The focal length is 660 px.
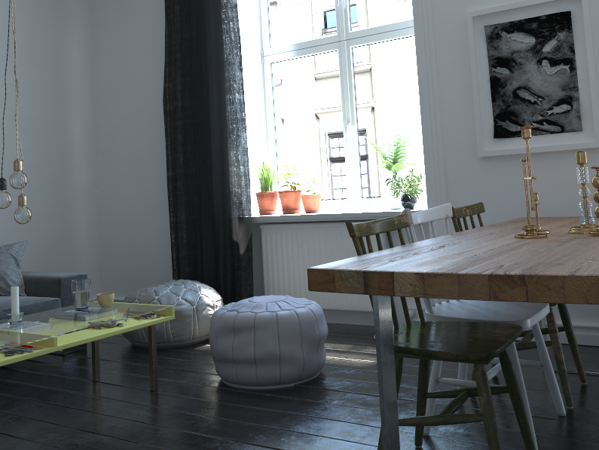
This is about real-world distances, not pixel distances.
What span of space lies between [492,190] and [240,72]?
201 cm

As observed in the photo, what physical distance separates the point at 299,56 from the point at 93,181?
217cm

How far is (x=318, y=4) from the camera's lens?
5.09m

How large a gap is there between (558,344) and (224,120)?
2918 mm

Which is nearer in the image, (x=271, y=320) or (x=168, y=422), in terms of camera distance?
(x=168, y=422)

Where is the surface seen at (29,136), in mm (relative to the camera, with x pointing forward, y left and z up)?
(5320, 2200, 713)

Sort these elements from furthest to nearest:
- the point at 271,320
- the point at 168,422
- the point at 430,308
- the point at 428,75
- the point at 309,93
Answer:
the point at 309,93 > the point at 428,75 > the point at 271,320 > the point at 168,422 > the point at 430,308

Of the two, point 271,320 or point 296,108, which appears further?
point 296,108

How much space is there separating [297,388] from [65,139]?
11.2ft

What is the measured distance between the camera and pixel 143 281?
18.5 feet

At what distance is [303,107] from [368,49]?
0.72 meters

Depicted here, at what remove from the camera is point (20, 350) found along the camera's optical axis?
2.73 m

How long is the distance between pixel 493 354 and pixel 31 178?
441 centimetres

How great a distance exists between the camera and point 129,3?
5.55 meters

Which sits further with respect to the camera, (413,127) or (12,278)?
(413,127)

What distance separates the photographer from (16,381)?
12.2 ft

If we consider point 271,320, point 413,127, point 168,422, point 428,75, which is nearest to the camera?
point 168,422

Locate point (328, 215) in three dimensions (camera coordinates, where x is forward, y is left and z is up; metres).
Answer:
(4.58, -0.20, 0.07)

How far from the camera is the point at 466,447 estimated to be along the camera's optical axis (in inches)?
97.2

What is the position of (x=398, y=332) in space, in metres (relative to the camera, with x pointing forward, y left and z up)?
(2.28, -0.33, -0.35)

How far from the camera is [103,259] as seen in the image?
232 inches

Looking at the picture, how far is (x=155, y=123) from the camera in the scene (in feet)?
17.9

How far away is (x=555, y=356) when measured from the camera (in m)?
2.83
